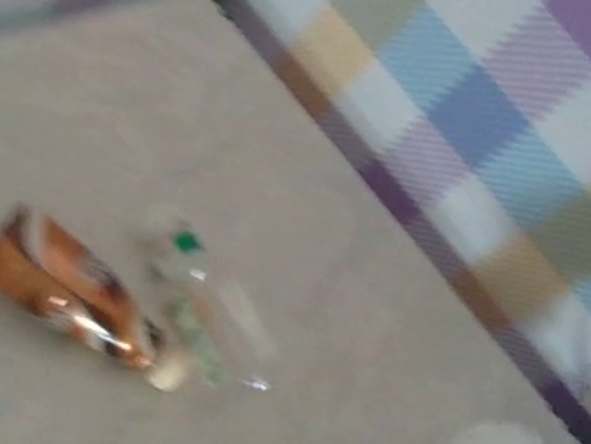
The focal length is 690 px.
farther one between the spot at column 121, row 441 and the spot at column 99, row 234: spot at column 99, row 234
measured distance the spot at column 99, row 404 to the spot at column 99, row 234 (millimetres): 143
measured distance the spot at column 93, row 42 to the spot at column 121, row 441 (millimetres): 386
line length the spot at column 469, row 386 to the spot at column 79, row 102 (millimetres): 477
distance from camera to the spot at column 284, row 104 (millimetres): 789
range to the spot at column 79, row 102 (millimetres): 622
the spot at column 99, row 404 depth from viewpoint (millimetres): 484
